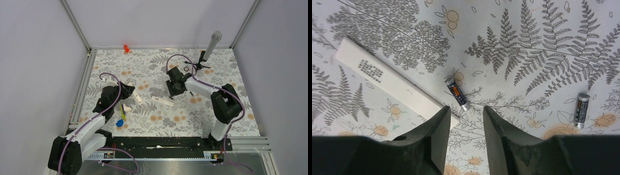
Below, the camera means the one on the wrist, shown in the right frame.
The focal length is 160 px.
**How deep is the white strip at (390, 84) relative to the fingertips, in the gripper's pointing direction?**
~35 mm

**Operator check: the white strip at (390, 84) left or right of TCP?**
left

